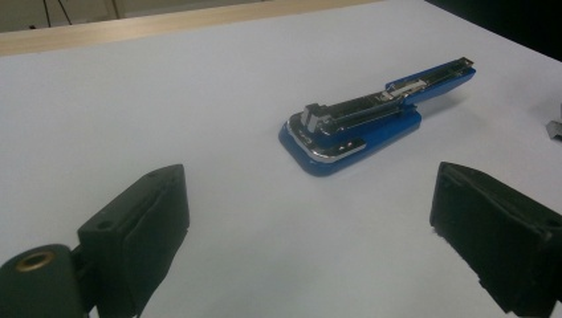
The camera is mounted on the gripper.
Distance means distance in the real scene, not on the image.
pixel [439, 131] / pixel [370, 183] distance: 11 cm
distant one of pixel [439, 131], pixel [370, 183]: Pixel [439, 131]
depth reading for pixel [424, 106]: 30 cm
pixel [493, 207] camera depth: 7 cm
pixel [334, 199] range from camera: 20 cm
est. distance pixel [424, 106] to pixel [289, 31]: 19 cm
